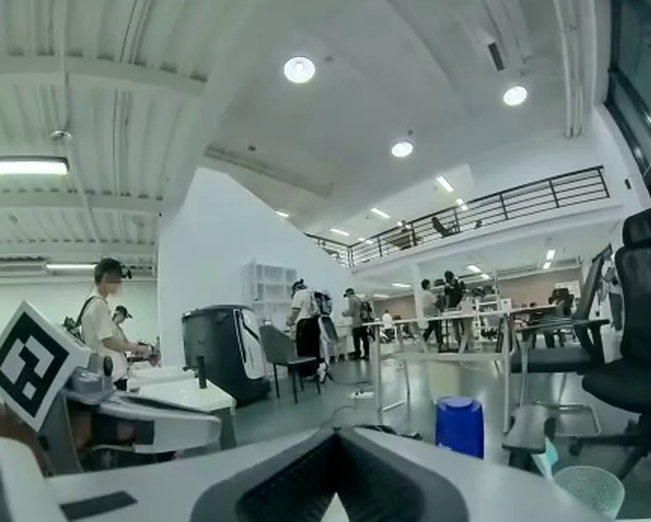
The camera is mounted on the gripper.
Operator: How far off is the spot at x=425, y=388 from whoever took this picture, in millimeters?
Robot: Its depth is about 1906 mm.
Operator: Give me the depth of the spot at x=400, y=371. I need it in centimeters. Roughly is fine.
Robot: The camera is 266 cm from the spot at x=400, y=371.
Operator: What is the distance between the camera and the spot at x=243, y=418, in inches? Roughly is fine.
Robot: Roughly 63 in from the viewpoint.
